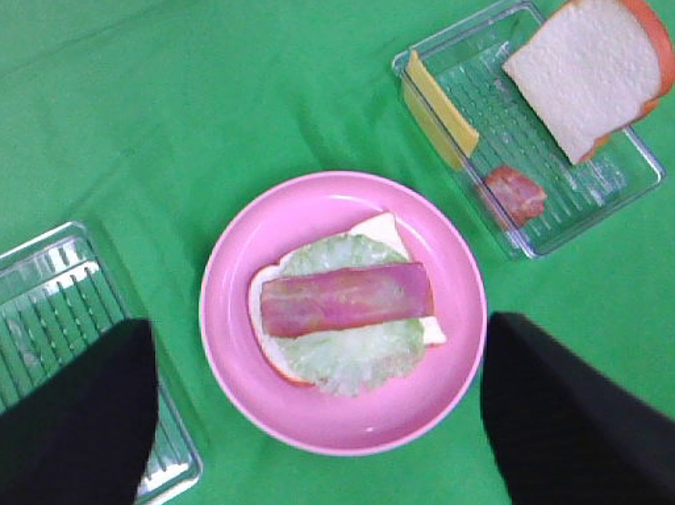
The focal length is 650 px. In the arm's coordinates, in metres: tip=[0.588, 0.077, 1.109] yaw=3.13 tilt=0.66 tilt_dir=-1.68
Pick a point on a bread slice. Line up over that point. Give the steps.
Bread slice: at (596, 67)
Going straight down, the gripper lands at: (268, 378)
Error right in the picture ≈ 0.237 m
Error up in the picture ≈ 0.226 m
Picture right, in the arm's axes = (cos(yaw), sin(yaw)) = (cos(3.13), sin(3.13)) = (-1.000, 0.012)
Picture up, in the arm's axes = (-sin(yaw), cos(yaw)) = (-0.012, -1.000)
Move = error right × picture right + error up × picture up = 0.237 × (-1.000, 0.012) + 0.226 × (-0.012, -1.000) = (-0.240, -0.223) m
Goal = tip + move = (0.588, 0.077) + (-0.240, -0.223) = (0.348, -0.146) m
Distance to move = √((-0.240)² + (-0.223)²) = 0.328 m
Lined up before the move (within 0.02 m)? 0.328 ≥ 0.02, so no
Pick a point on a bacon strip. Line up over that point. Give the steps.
Bacon strip: at (348, 297)
Going straight down, the gripper lands at: (268, 378)
Error right in the picture ≈ 0.056 m
Error up in the picture ≈ 0.057 m
Picture right, in the arm's axes = (cos(yaw), sin(yaw)) = (cos(3.13), sin(3.13)) = (-1.000, 0.012)
Picture up, in the arm's axes = (-sin(yaw), cos(yaw)) = (-0.012, -1.000)
Move = error right × picture right + error up × picture up = 0.056 × (-1.000, 0.012) + 0.057 × (-0.012, -1.000) = (-0.057, -0.056) m
Goal = tip + move = (0.588, 0.077) + (-0.057, -0.056) = (0.531, 0.021) m
Distance to move = √((-0.057)² + (-0.056)²) = 0.080 m
Lined up before the move (within 0.02 m)? 0.080 ≥ 0.02, so no
